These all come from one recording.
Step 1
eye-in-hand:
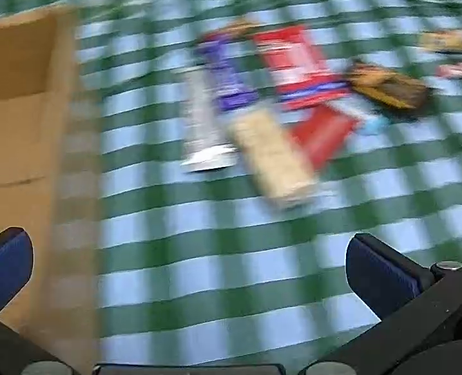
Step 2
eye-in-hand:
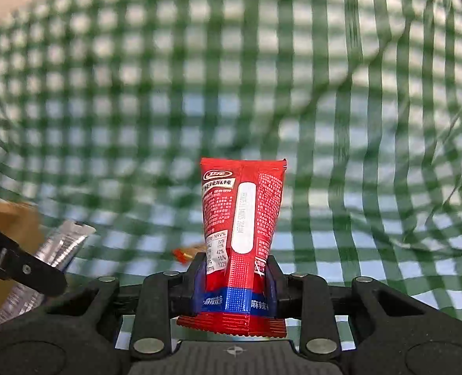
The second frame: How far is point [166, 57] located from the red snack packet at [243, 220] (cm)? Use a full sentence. The straight-line distance between point [166, 57] and the red snack packet at [243, 220] is 41.5 cm.
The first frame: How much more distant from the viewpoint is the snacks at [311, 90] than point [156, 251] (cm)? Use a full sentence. The camera's distance to the snacks at [311, 90] is greater than its distance to point [156, 251] by 9.7 cm.
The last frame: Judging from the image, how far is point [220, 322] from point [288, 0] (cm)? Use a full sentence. The distance from point [220, 322] to point [288, 0] is 50.2 cm.
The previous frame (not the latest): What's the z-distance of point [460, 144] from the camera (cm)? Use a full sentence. Measured from the camera, point [460, 144] is 43.7 cm away.
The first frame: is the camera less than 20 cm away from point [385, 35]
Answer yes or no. no
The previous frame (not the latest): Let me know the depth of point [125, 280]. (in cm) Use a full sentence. The z-distance from the camera to point [125, 280] is 38.5 cm.
